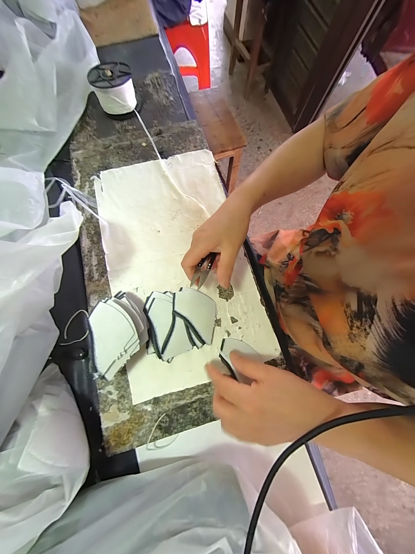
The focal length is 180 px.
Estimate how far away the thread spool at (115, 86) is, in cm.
40.2
